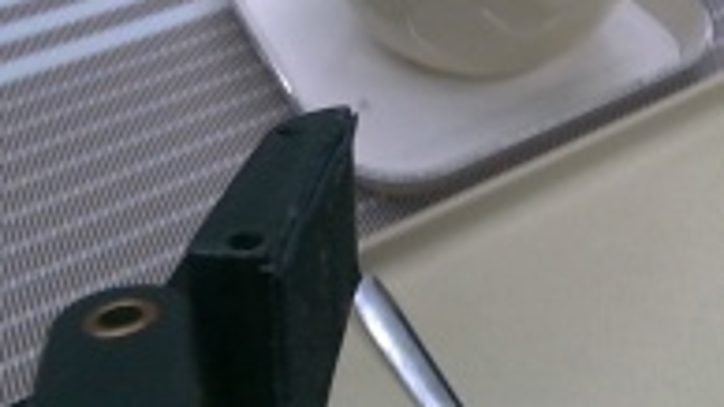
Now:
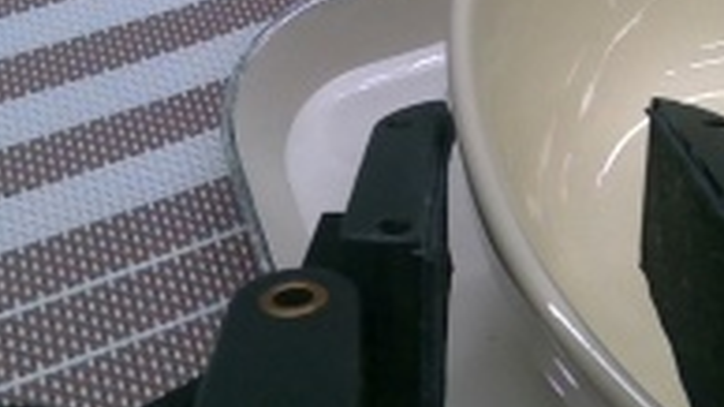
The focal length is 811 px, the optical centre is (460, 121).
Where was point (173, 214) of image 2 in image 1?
[191, 28]
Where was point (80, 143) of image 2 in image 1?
[141, 7]
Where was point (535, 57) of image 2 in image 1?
out of view
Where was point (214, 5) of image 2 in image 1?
out of view
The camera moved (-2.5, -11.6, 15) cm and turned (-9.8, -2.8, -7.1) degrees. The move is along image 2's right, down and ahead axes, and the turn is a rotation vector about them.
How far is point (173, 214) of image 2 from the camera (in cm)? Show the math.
Same point in image 1: (191, 28)
Lens distortion: small
Corrected for the turn = (191, 28) rotated by (9.8, 2.8, 7.1) degrees = (247, -145)
Disparity in y = -145 − 214 = -359 px
Pixels from centre = -145 − 121 = -266 px
Depth = (focal length × move down − pixels from centre × move ahead) / disparity = (811 × (-11.6) − (-266) × 15) / (-359) = (-9407.6 − (-3990)) / (-359) = -5417.6 / (-359) = 15.1 cm
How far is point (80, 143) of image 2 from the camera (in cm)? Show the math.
Same point in image 1: (141, 7)
Lens distortion: small
Corrected for the turn = (141, 7) rotated by (9.8, 2.8, 7.1) degrees = (199, -174)
Disparity in y = -174 − 143 = -317 px
Pixels from centre = -174 − 121 = -295 px
Depth = (focal length × move down − pixels from centre × move ahead) / disparity = (811 × (-11.6) − (-295) × 15) / (-317) = (-9407.6 − (-4425)) / (-317) = -4982.6 / (-317) = 15.7 cm
